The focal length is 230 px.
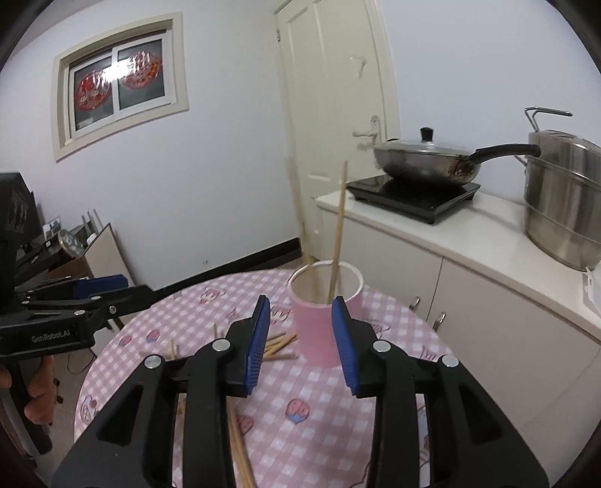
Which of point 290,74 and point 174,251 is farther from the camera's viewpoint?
point 174,251

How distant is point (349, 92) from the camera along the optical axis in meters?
0.942

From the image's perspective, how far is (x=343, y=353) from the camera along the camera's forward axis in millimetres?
84

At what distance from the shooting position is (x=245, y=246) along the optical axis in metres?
1.755

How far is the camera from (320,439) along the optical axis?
0.562ft

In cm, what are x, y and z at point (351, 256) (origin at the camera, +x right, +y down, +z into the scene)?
(13.4, 3.0, 58.7)

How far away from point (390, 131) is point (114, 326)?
1.564m

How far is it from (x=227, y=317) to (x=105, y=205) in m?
1.423

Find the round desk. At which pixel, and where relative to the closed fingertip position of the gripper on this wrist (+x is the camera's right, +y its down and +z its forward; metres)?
(319,413), offset (0.020, 0.143, 0.070)

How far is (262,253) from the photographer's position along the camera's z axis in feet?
6.024

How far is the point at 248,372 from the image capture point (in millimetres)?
69

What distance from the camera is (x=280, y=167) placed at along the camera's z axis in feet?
5.457

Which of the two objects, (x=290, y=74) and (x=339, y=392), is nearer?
(x=339, y=392)

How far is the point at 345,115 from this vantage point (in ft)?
3.399

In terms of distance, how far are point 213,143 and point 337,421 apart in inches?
62.29

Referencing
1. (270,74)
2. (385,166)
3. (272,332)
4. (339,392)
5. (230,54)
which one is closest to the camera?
(339,392)

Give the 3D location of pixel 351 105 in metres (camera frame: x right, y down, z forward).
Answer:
(0.254, -0.682, 0.974)

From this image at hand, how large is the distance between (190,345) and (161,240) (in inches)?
53.50
